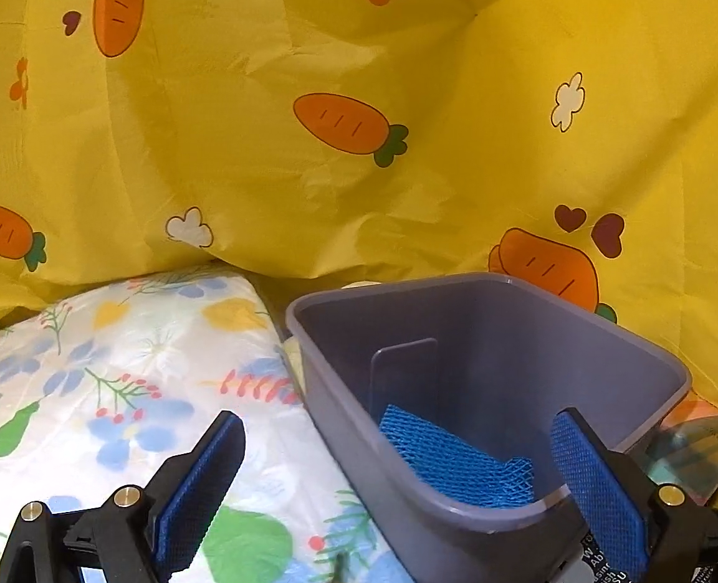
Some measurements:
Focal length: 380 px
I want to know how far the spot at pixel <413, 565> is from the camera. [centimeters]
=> About 16.2 centimeters.
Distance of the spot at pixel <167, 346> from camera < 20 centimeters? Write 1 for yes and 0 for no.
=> 0
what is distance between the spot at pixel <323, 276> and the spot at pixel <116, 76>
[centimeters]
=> About 40.3 centimeters.
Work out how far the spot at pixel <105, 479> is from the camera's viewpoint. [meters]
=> About 0.221 meters.
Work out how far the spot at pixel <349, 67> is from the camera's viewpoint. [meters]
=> About 0.462 meters.
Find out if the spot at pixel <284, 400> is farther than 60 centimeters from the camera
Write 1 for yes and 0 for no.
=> 0
